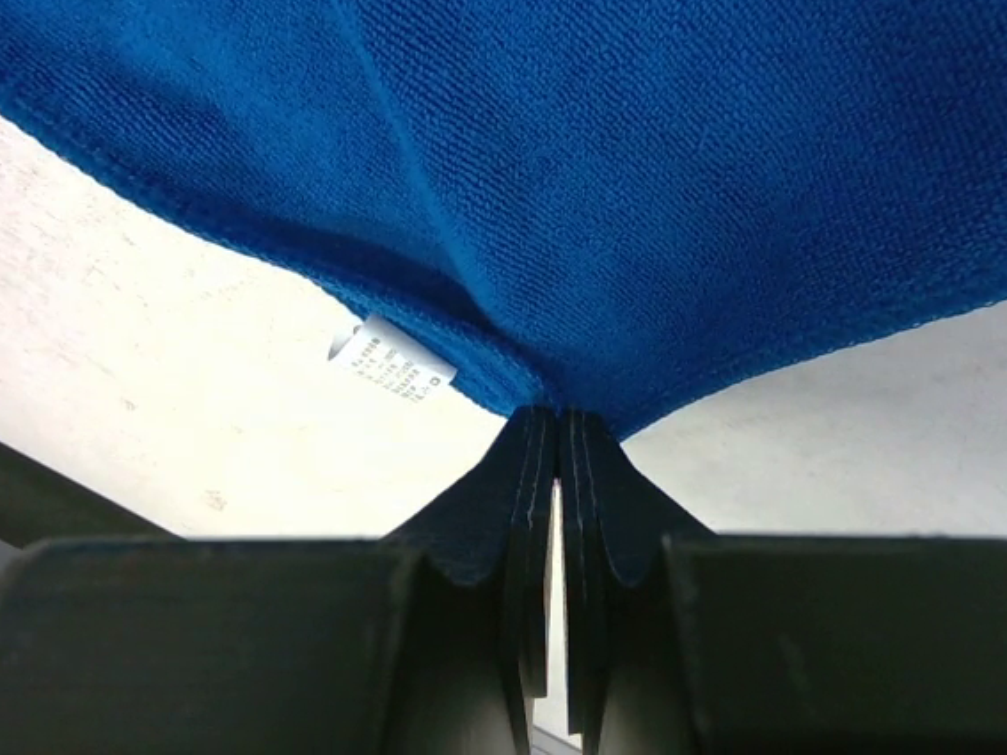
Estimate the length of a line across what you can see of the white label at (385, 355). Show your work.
Physical size ≈ 2.6 cm
Opposite edges: (348, 337), (447, 386)
Size in the image = √((447 − 348)² + (386 − 337)²) = 110 px
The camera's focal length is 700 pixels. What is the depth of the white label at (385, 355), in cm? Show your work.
Depth = focal length × physical size ÷ size in the image = 700 × 2.6 ÷ 110 = 16.5 cm
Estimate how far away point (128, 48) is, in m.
0.127
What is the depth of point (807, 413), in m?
0.157
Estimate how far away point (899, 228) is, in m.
0.112
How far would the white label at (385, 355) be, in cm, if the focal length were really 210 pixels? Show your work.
Depth = focal length × physical size ÷ size in the image = 210 × 2.6 ÷ 110 = 5.0 cm
